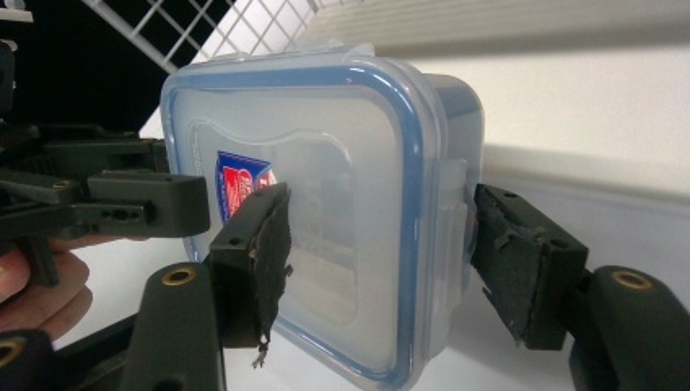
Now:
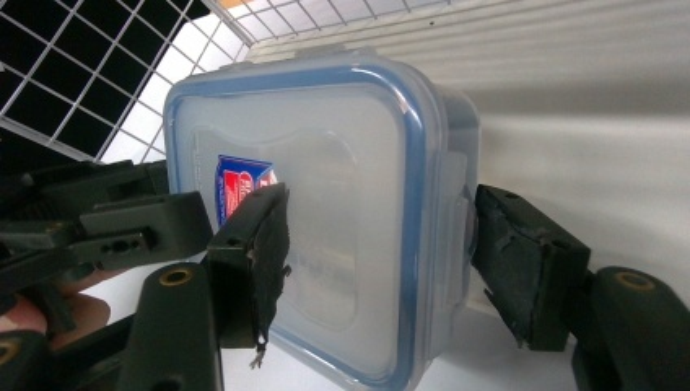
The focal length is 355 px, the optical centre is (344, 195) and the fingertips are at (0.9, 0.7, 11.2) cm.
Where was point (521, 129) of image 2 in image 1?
[539, 68]
